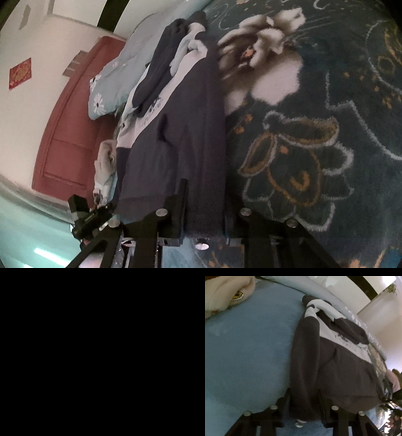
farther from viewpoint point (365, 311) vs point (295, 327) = point (365, 311)
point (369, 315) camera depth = 2348 millimetres
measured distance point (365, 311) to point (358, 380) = 3712 millimetres
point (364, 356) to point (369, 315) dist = 3271 millimetres
